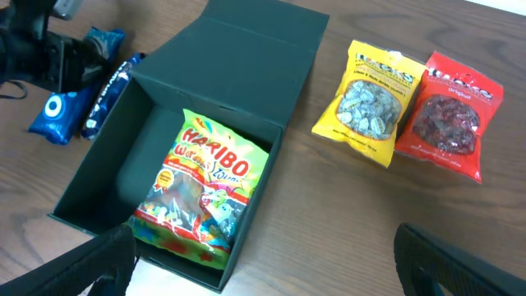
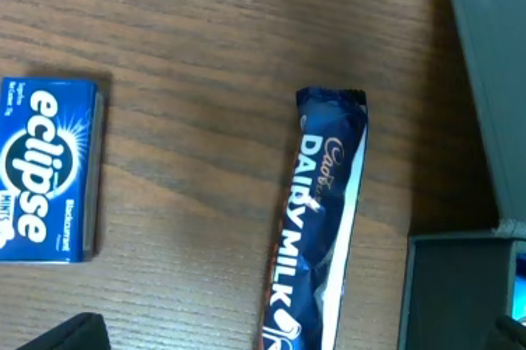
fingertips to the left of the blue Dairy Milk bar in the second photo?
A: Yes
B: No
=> A
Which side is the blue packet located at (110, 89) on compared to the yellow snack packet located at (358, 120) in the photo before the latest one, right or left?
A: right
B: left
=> B
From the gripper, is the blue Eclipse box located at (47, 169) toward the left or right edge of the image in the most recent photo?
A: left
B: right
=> A
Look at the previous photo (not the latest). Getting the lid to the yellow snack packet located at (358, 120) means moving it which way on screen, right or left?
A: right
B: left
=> A
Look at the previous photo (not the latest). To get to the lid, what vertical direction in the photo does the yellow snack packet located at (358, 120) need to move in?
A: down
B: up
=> B
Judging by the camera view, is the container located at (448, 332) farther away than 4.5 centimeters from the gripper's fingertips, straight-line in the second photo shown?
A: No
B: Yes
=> B
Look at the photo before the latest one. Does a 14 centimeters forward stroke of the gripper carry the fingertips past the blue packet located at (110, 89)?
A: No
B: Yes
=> A
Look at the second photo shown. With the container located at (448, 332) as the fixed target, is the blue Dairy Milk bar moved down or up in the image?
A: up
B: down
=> B
